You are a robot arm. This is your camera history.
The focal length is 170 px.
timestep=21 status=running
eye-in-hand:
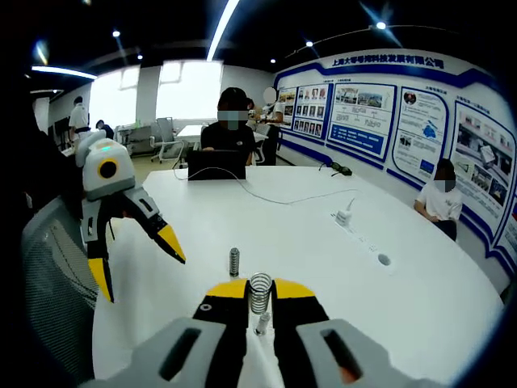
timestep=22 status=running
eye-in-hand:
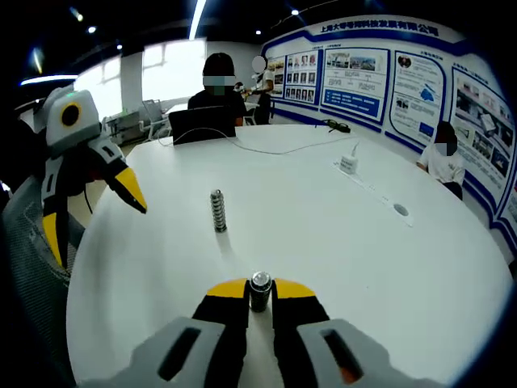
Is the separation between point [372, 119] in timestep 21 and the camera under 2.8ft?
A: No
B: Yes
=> A
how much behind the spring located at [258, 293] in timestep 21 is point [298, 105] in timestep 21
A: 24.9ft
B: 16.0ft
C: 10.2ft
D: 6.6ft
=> C
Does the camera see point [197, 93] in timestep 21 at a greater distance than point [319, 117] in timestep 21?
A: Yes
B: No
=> A
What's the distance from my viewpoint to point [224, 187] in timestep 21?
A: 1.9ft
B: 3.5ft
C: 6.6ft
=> A
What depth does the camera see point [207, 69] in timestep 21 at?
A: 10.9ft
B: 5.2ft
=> A
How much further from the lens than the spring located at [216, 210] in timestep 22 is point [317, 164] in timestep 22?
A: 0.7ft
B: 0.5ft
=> A
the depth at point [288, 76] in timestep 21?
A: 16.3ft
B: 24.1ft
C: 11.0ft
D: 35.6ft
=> C
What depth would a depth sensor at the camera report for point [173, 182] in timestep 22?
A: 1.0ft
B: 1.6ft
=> A
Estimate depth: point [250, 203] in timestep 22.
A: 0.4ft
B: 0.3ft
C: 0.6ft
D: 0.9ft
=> D
